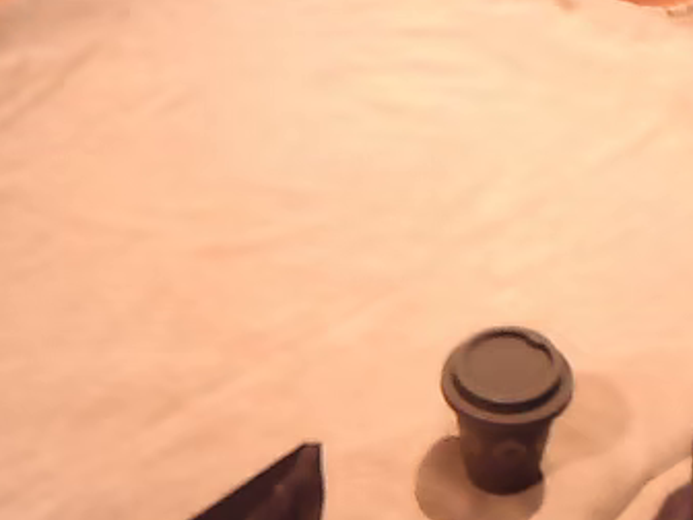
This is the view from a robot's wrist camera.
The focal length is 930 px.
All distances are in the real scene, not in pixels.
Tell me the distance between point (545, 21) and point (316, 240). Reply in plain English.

From point (545, 21) to point (316, 240) it is 9.4in.

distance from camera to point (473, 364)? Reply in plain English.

Point (473, 364) lies at roughly 9.9in from the camera.

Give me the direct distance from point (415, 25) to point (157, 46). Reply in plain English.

distance from point (415, 25) to point (157, 46) is roughly 5.5in

